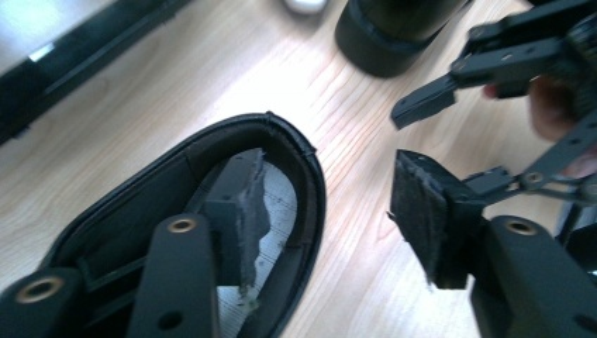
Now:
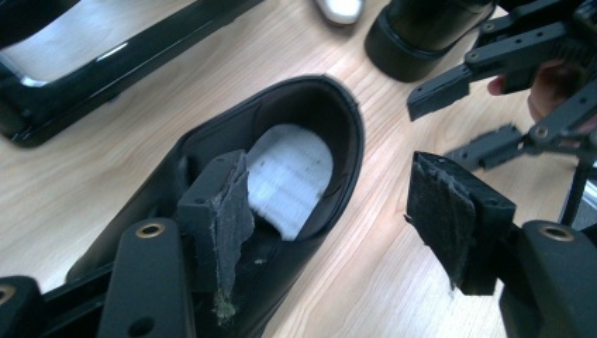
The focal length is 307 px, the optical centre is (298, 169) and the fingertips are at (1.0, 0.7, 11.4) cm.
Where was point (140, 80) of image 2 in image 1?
[54, 106]
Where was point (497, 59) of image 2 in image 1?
[485, 72]
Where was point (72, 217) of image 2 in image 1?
out of view
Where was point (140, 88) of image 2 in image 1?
[57, 114]
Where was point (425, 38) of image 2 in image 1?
[405, 28]
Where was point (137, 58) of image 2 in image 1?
[47, 77]
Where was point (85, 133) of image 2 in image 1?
out of view
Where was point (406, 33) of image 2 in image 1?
[383, 21]
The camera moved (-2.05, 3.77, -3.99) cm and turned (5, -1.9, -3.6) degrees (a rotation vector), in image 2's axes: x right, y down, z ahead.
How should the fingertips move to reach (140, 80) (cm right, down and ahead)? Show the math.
In image 1: (54, 106)
Lens distortion: small
With the camera's turn undone = (54, 106) rotated by (-5, 1.9, 3.6) degrees = (77, 120)
Disparity in x = 77 − 140 = -63 px
Pixels from centre = 77 − 298 = -221 px
Depth = (focal length × move right − pixels from centre × move ahead) ÷ disparity = (307 × (-2.05) − (-221) × (-3.99)) ÷ (-63) = (-629.35 − 881.79) ÷ (-63) = -1511.14 ÷ (-63) = 24.0 cm
Right of the camera ≈ -12.5 cm
Down from the camera ≈ -7.0 cm
Offset = (right, down, depth) − fingertips = (-12.5, -7.0, 24.0) − (1.0, 0.7, 11.4) = (-13.5, -7.7, 12.6) cm
If I closed now, would that point be between the fingertips? no
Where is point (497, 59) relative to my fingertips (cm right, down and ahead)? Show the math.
In image 1: (485, 72)
Lens distortion: small
With the camera's turn undone = (485, 72) rotated by (-5, 1.9, 3.6) degrees = (500, 111)
Disparity in y = 111 − 59 = 52 px
Pixels from centre = 111 − 169 = -58 px
Depth = (focal length × move down − pixels from centre × move ahead) ÷ disparity = (307 × 3.77 − (-58) × (-3.99)) ÷ 52 = (1157.39 − 231.42) ÷ 52 = 925.97 ÷ 52 = 17.8 cm
Right of the camera ≈ 11.7 cm
Down from the camera ≈ -6.5 cm
Offset = (right, down, depth) − fingertips = (11.7, -6.5, 17.8) − (1.0, 0.7, 11.4) = (10.7, -7.2, 6.4) cm
If I closed now, would that point be between the fingertips? no
